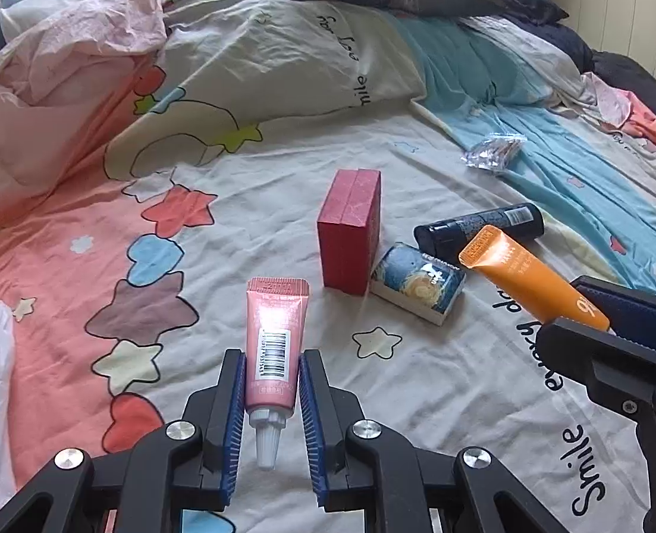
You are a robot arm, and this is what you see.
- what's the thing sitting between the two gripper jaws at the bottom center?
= It's a small pink squeeze tube with a barcode label and a clear pointed nozzle.
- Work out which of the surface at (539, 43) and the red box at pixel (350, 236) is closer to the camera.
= red box at pixel (350, 236)
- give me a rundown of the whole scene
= A bed is covered with a printed sheet in white, coral and light blue, with cartoon stars and words like "Smile". Several small items lie on it, including a pink tube, a red box, an orange tube, a dark cylindrical container and a small box with a picture on it. Black gripper jaws reach in from the bottom, and part of another one shows at the right edge.
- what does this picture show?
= Black gripper jaws on either side of a pink tube on a colorful star-print bedsheet, with a few other small boxes and tubes lying behind it.
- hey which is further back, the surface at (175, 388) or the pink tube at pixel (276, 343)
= surface at (175, 388)
